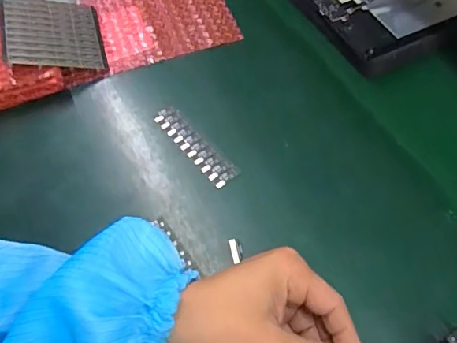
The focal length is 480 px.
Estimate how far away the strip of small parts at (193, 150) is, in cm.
42.1
